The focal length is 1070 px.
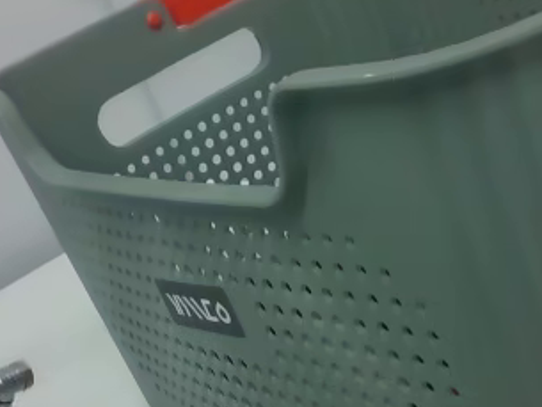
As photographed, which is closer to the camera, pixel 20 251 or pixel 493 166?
pixel 493 166

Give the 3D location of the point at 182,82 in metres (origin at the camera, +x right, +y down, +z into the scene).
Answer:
(-0.077, -0.104, 0.950)

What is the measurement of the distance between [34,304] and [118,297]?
0.34 metres

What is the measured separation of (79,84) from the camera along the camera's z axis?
55.5cm

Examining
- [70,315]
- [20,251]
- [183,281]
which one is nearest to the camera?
[183,281]

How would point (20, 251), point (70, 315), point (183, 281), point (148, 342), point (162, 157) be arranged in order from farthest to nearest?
point (20, 251)
point (70, 315)
point (162, 157)
point (148, 342)
point (183, 281)

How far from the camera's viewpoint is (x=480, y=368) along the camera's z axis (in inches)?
12.12

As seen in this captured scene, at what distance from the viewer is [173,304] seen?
435mm

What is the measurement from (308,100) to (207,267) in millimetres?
119

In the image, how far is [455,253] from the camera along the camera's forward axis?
0.952 ft

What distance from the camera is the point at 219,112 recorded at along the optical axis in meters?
0.60

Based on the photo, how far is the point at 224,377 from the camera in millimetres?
435

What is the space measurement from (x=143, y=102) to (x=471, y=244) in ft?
2.24

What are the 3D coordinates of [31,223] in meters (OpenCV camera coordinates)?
(-0.204, 0.017, 0.925)

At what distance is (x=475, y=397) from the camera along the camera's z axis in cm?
31.6

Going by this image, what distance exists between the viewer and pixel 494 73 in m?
0.26

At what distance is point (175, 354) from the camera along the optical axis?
46.7 centimetres

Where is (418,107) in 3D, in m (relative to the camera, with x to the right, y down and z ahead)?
(0.037, -0.024, 0.269)

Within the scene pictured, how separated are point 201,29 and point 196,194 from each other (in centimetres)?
25.2

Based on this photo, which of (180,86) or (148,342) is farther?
(180,86)

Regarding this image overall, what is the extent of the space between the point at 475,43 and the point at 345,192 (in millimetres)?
65

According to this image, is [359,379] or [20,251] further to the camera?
[20,251]

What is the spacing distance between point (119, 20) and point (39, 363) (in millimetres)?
245
